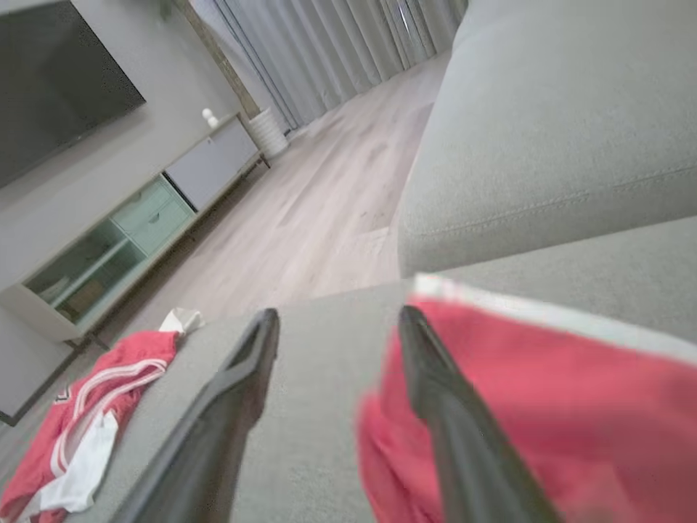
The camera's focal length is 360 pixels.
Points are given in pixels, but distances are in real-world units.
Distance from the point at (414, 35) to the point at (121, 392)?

Around 136.4 in.

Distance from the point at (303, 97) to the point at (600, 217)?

Around 146.9 in.

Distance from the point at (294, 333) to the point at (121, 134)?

Around 104.4 in.

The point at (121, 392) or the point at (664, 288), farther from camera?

The point at (121, 392), I'd say.

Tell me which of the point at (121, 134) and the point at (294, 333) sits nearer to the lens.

That would be the point at (294, 333).

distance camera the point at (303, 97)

Around 145.0 in.

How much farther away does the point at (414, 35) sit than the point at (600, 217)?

107.2 in more distance.

